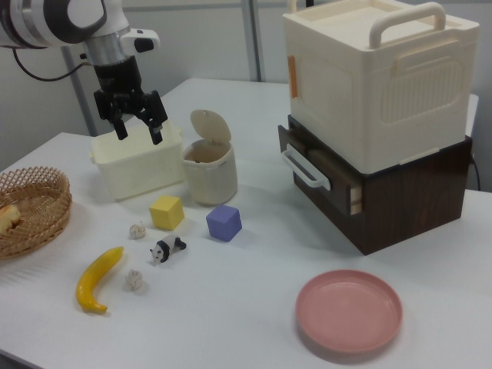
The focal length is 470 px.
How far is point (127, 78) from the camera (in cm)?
83.0
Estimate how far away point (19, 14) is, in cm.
69.1
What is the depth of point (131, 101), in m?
0.861
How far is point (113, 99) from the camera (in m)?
0.883
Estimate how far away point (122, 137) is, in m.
0.944
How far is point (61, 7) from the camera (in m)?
0.675
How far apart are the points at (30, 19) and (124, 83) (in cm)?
18.7
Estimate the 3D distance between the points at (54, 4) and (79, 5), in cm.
3.8
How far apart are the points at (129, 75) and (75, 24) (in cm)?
15.0
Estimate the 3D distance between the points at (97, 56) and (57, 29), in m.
0.113
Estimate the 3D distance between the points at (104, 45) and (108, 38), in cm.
1.5
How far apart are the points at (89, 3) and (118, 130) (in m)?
0.280
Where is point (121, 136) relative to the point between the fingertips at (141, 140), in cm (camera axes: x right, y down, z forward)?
-4.2, -0.9, 1.4
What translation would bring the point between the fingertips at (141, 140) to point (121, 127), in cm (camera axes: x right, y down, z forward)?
-4.2, -2.6, 0.9
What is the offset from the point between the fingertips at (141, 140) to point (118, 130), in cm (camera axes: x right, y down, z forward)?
-4.6, -2.0, 0.4
